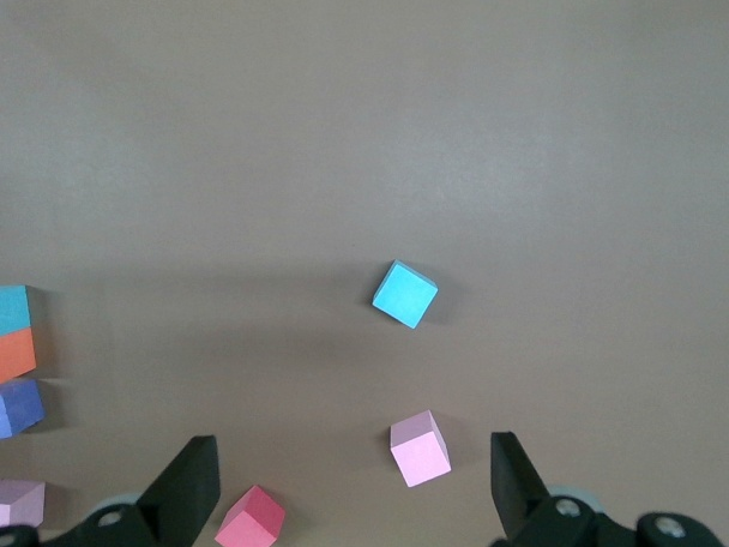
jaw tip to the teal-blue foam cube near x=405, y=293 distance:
0.41 meters
